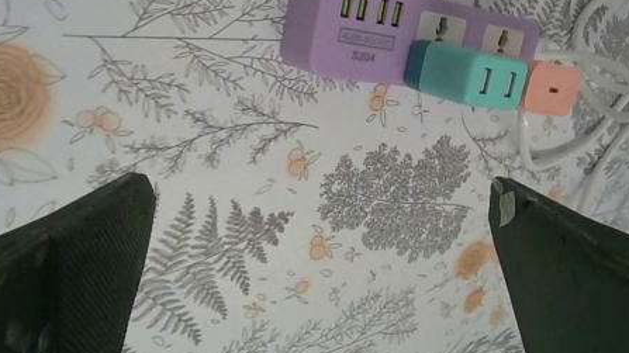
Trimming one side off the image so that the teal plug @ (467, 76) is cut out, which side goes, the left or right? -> right
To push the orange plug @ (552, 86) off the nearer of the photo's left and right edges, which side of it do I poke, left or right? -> left
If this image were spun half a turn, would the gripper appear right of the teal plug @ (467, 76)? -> yes
